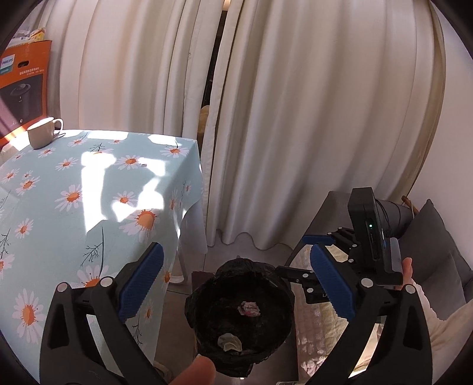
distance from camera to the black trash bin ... 46 centimetres
